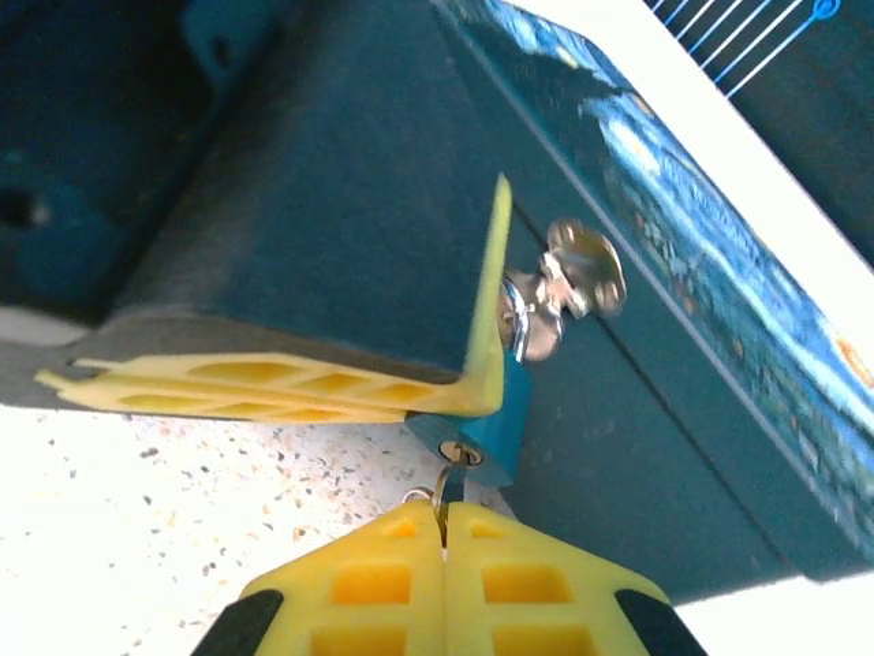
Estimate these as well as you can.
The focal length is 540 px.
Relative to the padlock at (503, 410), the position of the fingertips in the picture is lower.
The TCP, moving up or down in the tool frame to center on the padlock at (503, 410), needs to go 1.4 centimeters up.
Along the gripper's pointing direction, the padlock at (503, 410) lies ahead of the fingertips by 1.6 centimeters.
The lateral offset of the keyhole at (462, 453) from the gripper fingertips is 0.3 centimeters right.
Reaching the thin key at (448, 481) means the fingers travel 0.0 centimeters right, 0.5 centimeters up and 0.7 centimeters forward.
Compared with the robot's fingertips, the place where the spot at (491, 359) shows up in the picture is higher.
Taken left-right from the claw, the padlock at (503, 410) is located 1.1 centimeters right.
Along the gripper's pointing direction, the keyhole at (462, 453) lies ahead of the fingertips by 1.1 centimeters.
